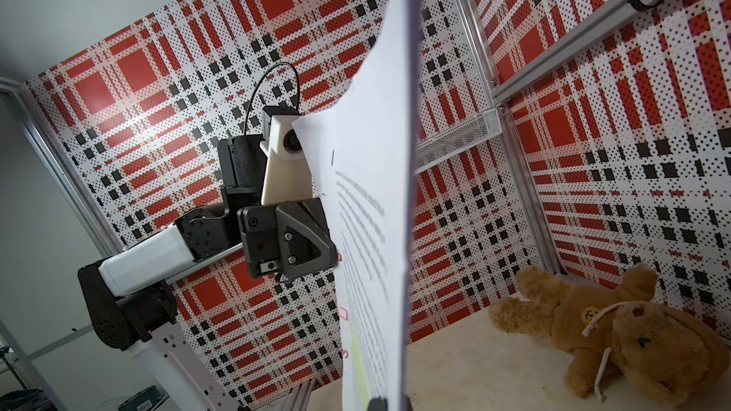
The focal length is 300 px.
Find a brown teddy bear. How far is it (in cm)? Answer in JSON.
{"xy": [669, 354], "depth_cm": 36.8}
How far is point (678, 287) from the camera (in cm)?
51.2
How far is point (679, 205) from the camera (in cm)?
44.5
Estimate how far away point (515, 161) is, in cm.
77.2
